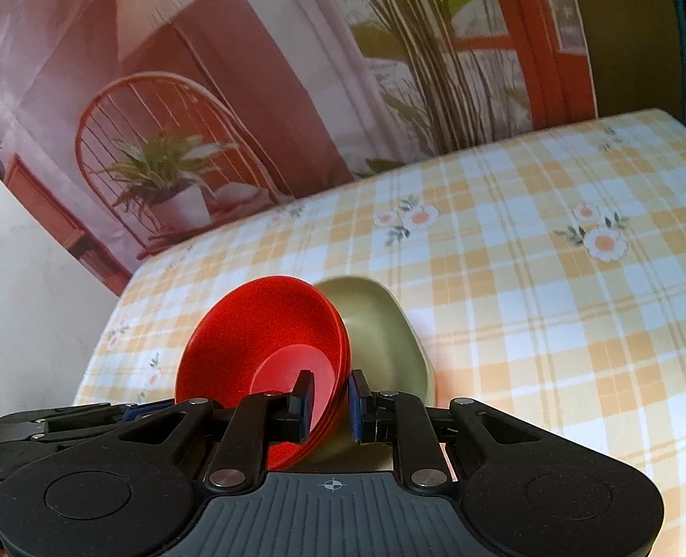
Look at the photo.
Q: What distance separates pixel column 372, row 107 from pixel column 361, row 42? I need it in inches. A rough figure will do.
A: 4
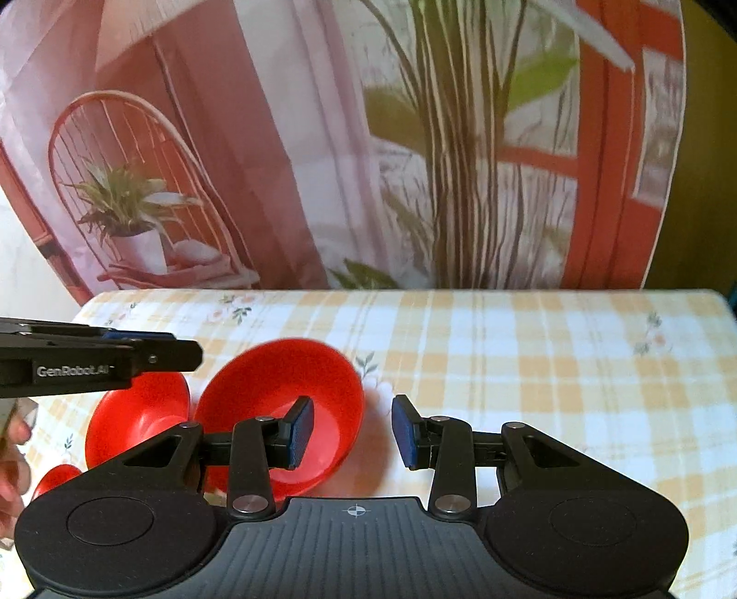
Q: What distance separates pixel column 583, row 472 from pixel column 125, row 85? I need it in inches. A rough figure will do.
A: 20
